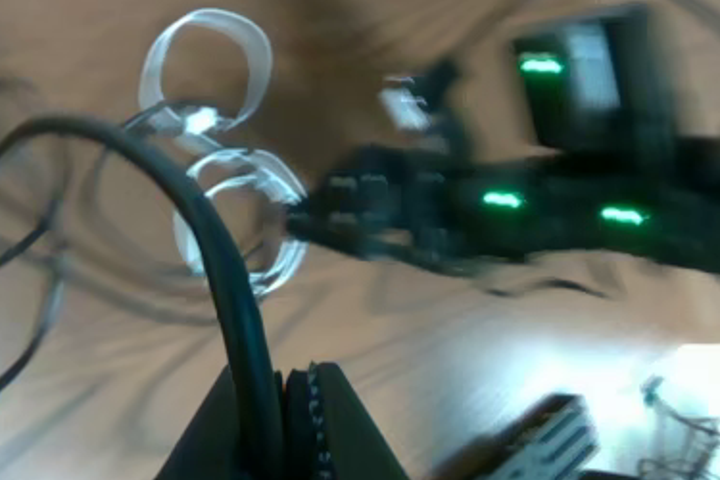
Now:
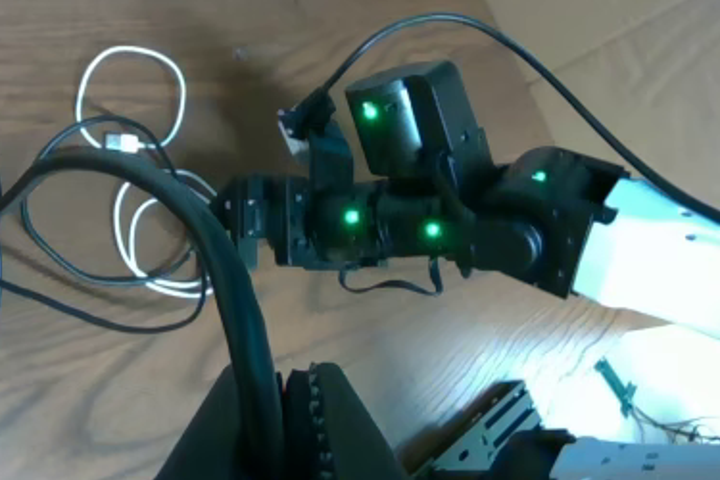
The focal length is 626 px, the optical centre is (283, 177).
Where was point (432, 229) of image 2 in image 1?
moved
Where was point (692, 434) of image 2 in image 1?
[711, 431]
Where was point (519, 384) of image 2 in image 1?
[575, 399]
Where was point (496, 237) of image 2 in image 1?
moved
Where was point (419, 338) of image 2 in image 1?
[480, 346]
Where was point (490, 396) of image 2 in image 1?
[544, 410]
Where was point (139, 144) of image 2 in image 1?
[215, 120]
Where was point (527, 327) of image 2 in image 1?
[588, 338]
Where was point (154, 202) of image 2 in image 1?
[224, 186]
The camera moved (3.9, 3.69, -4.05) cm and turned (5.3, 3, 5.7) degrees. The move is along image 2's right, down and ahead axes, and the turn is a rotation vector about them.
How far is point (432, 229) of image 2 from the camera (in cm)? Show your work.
In image 1: it moved, so can't triangulate
Estimated depth ~ 38.7 cm
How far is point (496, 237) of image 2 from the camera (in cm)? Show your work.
In image 1: it moved, so can't triangulate
Estimated depth ~ 34.6 cm
